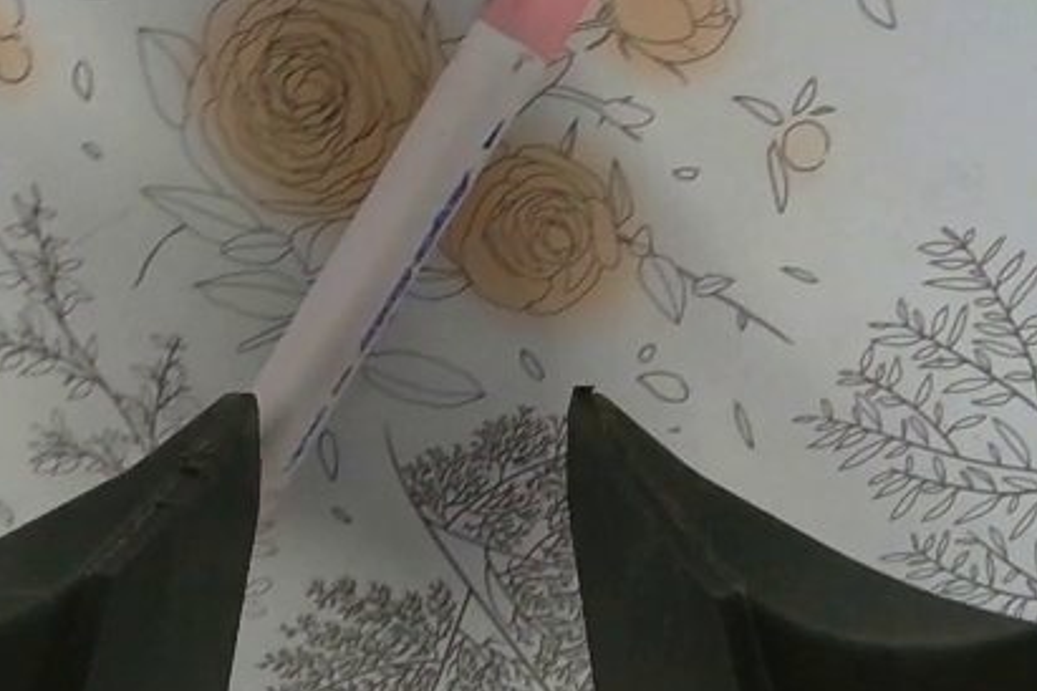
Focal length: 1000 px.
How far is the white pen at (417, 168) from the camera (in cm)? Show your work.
Physical size ~ 1.2 cm
Edge pixels: (393, 154), (462, 196)
Size in the image = sqrt((462 - 393)**2 + (196 - 154)**2) = 81 px
Depth = focal length * physical size / size in the image = 1000 * 1.2 / 81 = 14.8 cm
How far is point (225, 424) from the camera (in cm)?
12.6
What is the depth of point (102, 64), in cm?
15.4
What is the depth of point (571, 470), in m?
0.140
